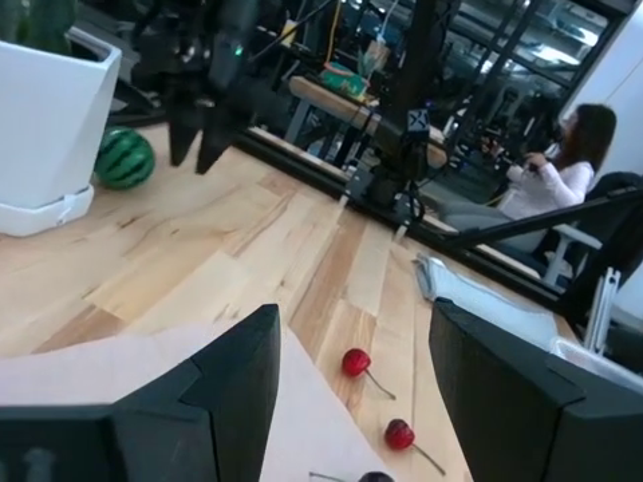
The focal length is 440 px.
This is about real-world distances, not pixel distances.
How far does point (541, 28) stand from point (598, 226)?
3886 mm

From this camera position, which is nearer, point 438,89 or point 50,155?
point 50,155

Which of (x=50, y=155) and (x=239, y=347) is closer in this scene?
(x=239, y=347)

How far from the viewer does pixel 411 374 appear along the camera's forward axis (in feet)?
1.31

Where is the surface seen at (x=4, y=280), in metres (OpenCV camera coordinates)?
(-0.212, 0.026, 0.283)

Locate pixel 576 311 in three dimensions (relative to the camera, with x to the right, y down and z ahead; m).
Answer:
(0.414, 0.114, 0.706)

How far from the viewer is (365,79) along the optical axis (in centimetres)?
238.1

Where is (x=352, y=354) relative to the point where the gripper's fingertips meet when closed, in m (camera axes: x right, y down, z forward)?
(0.018, 0.074, 0.250)

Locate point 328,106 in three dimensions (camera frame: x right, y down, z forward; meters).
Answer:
(0.032, -0.606, 1.957)

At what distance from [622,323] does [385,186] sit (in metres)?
0.46

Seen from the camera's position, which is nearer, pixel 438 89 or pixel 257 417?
pixel 257 417

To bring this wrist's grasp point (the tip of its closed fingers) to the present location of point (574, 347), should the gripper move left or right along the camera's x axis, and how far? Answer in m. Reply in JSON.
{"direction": "right", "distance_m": 0.217}

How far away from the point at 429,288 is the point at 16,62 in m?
0.48

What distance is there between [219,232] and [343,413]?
0.24 m

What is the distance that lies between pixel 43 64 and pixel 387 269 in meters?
0.44

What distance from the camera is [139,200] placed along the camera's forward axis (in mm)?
447

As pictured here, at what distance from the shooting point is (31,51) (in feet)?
0.85

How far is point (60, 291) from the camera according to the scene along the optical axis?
0.30 metres

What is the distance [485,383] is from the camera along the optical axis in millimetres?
78

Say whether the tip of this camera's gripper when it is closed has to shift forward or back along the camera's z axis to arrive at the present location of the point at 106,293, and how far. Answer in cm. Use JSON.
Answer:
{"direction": "forward", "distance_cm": 20.6}

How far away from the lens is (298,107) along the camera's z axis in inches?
79.17

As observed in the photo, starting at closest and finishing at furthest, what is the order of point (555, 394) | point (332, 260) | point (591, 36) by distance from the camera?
point (555, 394) < point (332, 260) < point (591, 36)

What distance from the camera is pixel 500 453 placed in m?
0.07

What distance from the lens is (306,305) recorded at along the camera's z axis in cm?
41.8

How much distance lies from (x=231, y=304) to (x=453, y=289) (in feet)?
1.04

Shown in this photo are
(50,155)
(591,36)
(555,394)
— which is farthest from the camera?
(591,36)

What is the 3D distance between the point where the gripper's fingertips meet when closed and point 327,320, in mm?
310
